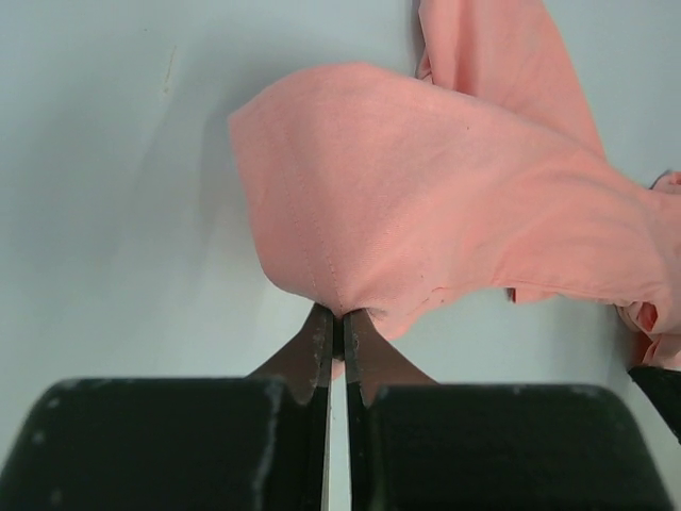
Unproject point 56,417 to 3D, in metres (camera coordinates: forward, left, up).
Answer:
(0.033, 0.023, -0.013)

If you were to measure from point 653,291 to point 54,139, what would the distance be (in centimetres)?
44.1

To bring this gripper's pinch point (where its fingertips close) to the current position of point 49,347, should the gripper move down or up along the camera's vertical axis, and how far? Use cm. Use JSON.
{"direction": "down", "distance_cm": 2.2}

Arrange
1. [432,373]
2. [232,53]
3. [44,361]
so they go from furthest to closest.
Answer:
[432,373]
[232,53]
[44,361]

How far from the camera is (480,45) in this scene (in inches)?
11.30

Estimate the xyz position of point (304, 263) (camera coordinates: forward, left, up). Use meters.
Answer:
(0.146, 0.014, -0.002)

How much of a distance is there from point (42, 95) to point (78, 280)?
83mm

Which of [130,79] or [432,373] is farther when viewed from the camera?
[432,373]

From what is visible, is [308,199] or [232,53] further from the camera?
[232,53]

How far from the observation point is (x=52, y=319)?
185mm

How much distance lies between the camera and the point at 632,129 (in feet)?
1.34

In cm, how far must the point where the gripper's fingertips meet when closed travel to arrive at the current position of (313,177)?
5.2

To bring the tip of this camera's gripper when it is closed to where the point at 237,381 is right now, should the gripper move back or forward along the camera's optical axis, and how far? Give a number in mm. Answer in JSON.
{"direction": "back", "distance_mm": 114}

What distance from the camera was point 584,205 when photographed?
330mm

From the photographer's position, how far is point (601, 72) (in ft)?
1.25

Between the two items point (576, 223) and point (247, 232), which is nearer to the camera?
point (247, 232)

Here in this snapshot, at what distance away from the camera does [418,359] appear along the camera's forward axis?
0.29 m

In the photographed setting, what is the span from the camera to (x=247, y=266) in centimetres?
22.7

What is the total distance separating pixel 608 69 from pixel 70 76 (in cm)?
43.3

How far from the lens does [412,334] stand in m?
0.28

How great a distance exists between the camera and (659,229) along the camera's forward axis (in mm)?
389

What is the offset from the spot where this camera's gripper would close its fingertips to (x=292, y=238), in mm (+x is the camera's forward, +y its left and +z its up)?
(3, 17, 25)

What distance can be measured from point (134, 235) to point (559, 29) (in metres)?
0.37

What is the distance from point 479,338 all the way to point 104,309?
0.820 ft

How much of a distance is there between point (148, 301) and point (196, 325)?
0.03 metres

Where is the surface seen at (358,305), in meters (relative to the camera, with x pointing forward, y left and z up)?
(0.134, -0.004, -0.015)

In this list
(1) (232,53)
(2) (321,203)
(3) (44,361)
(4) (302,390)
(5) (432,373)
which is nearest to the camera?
(4) (302,390)
